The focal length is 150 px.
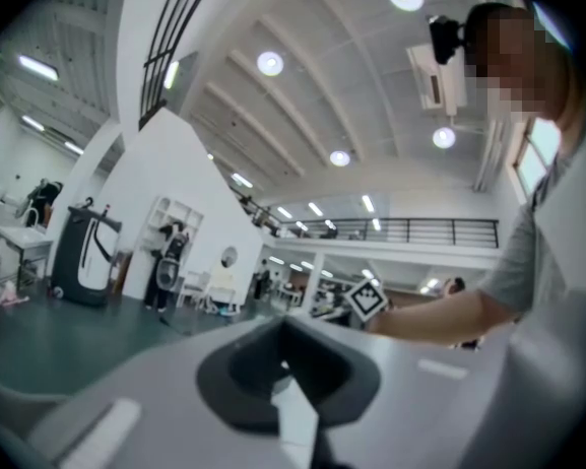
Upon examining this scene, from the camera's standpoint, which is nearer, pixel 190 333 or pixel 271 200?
pixel 190 333

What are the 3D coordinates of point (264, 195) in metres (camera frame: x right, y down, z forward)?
(-1.571, -2.203, 8.346)

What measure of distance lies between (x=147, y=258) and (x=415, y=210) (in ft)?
20.467

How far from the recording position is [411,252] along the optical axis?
3302 mm

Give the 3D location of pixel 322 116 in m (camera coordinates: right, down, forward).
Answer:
(1.009, -3.878, 4.335)

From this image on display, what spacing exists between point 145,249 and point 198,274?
3.815 feet

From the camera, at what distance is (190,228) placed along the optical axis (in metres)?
2.689

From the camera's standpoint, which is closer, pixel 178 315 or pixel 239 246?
pixel 178 315

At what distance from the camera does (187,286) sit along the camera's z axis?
2.485 metres

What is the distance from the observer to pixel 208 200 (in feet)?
9.921

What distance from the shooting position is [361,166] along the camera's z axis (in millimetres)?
5283

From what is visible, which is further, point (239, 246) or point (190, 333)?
point (239, 246)

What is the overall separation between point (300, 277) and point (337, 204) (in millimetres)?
4673

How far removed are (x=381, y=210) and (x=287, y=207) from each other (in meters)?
4.979

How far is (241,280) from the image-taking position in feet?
12.095

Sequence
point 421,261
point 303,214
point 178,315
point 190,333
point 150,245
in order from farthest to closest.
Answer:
point 303,214 > point 421,261 > point 150,245 > point 178,315 > point 190,333

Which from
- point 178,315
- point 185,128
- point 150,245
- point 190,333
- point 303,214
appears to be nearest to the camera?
point 190,333

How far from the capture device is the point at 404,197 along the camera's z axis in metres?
4.079

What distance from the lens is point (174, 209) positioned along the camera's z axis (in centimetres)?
242.7

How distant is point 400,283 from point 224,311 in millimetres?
7556

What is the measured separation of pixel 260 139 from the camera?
5536 millimetres

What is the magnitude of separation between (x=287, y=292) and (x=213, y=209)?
21.709 ft

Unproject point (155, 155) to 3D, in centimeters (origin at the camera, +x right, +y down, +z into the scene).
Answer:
(-258.4, -156.3, 212.4)
